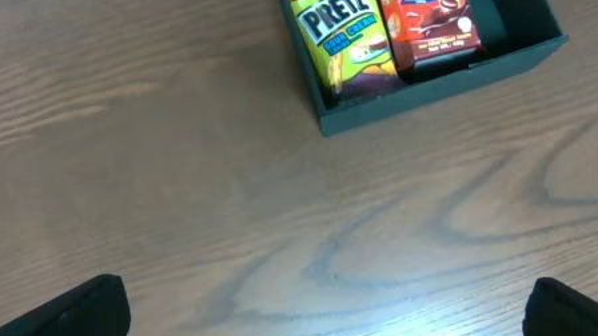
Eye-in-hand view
Query: What distance lies between the container @ (333, 118) and the tips of the gripper in centimetres? Just the number.
Result: 24.7
